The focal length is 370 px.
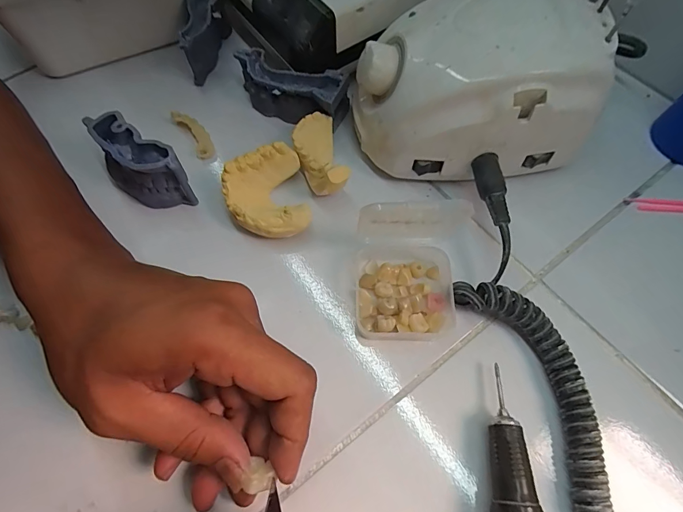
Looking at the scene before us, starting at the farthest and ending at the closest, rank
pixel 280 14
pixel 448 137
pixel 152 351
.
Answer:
pixel 280 14 > pixel 448 137 > pixel 152 351

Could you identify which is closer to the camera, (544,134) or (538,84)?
(538,84)

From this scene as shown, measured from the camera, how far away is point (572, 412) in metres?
0.194

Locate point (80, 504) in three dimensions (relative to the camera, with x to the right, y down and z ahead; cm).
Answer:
(-13.5, 12.8, 18.4)

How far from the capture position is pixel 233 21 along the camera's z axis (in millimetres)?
323

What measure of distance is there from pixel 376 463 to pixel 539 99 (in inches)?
8.57

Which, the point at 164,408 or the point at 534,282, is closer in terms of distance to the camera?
the point at 164,408

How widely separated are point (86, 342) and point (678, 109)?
1.236 feet

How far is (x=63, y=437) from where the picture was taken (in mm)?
199

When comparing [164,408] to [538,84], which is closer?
[164,408]

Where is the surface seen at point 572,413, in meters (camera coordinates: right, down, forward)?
(0.118, 0.081, 0.194)

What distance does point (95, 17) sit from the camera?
272 mm

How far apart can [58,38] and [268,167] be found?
0.195 m

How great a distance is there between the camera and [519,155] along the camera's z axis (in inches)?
9.43

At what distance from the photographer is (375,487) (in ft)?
0.627

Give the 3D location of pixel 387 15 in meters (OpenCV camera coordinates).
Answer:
(0.032, -0.167, 0.258)

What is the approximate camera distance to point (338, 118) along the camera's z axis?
0.920 feet

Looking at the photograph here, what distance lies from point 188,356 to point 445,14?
0.763 ft

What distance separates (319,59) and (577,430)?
0.886 ft

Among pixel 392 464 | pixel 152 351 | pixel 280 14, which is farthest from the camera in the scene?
pixel 280 14

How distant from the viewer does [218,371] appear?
15.1 centimetres

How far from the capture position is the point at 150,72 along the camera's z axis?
309 millimetres

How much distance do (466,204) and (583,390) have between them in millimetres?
127
